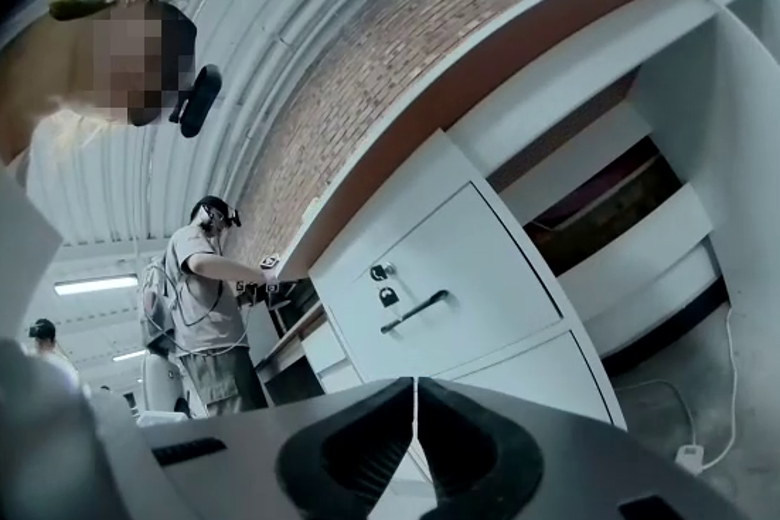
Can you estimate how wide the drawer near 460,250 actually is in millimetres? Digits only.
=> 172
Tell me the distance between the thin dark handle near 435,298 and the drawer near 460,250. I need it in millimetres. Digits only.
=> 61
